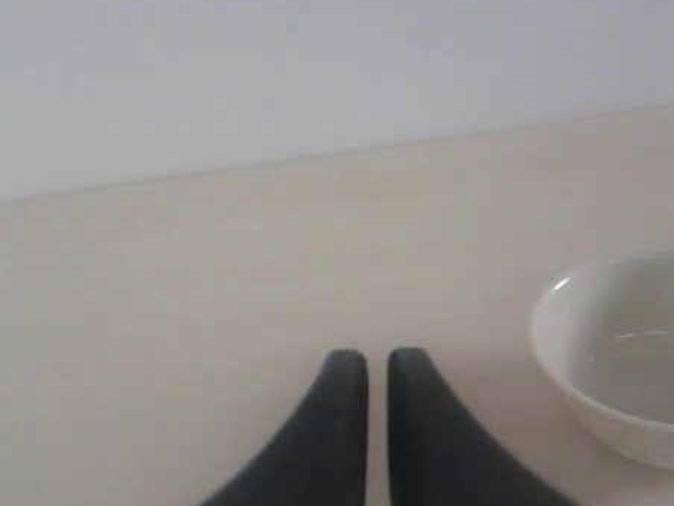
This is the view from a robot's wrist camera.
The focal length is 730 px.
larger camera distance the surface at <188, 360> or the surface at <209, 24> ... The surface at <209, 24>.
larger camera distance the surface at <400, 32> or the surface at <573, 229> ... The surface at <400, 32>.
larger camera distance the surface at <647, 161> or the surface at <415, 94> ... The surface at <415, 94>.
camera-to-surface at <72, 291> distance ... 57.4 centimetres.
